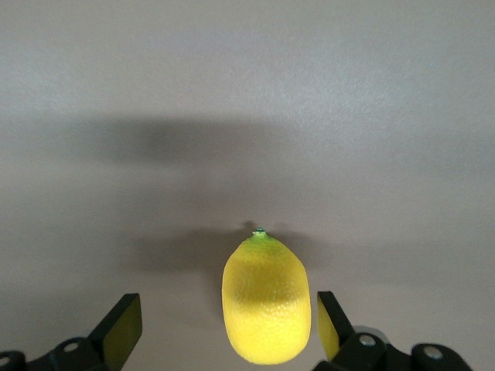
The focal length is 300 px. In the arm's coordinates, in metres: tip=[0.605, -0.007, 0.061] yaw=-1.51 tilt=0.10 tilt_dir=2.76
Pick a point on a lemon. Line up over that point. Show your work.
Lemon: at (267, 300)
Going straight down, the gripper lands at: (233, 275)
Gap right in the image ≈ 0.020 m
Gap up in the image ≈ -0.009 m
Image right, in the arm's axes = (cos(yaw), sin(yaw)) = (cos(-1.51), sin(-1.51)) = (0.061, -0.998)
Image up, in the arm's axes = (-sin(yaw), cos(yaw)) = (0.998, 0.061)
Move = gap right × image right + gap up × image up = 0.020 × (0.061, -0.998) + (-0.009) × (0.998, 0.061) = (-0.008, -0.021) m
New position = tip + move = (0.605, -0.007) + (-0.008, -0.021) = (0.597, -0.028) m
Length of the move = √((-0.008)² + (-0.021)²) = 0.022 m
Lined up to begin with (within 0.02 m)? 0.022 ≥ 0.02, so no
